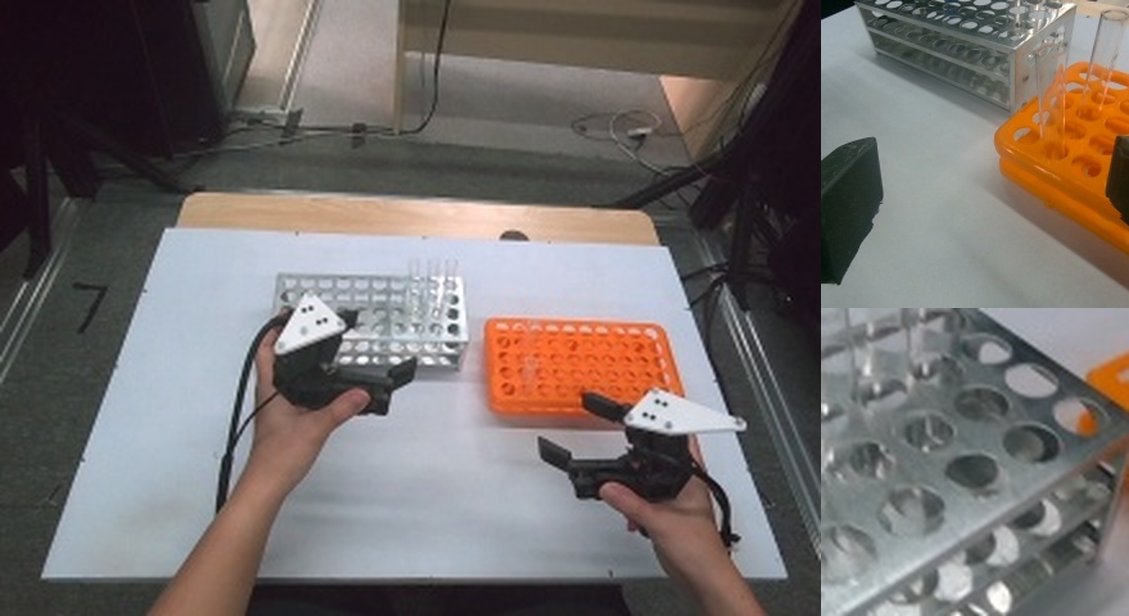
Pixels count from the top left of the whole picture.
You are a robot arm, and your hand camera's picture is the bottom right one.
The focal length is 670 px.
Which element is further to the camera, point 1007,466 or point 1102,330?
point 1102,330

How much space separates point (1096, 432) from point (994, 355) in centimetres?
6.0

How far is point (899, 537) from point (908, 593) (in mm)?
27

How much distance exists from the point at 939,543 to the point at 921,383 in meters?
0.067

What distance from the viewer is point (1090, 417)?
0.774 feet

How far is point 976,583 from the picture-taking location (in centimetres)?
21.1

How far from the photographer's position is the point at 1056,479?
0.202 m

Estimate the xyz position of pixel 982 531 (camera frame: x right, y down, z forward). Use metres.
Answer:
(0.003, 0.019, 0.188)

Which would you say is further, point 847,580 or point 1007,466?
point 1007,466

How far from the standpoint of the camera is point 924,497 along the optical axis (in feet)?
0.632

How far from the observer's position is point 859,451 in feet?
0.663

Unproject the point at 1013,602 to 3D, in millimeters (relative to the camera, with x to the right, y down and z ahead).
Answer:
(15, 50, 242)

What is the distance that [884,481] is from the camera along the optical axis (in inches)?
7.64

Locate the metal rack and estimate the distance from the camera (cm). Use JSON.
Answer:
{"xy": [924, 469], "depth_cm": 19.8}

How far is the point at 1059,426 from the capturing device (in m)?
0.218

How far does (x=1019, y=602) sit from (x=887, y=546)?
0.263ft

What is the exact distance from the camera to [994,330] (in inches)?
10.00
